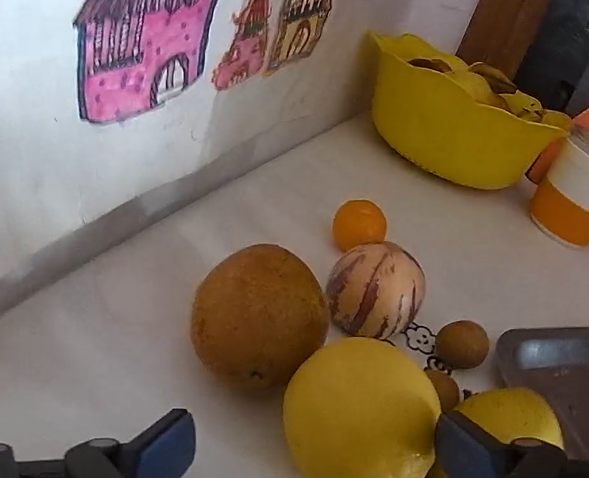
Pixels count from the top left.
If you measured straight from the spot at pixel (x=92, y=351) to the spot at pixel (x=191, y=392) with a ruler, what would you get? about 4.2 centimeters
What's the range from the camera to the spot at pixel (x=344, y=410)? about 14.8 centimeters
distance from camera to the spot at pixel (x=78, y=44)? about 15.5 centimeters
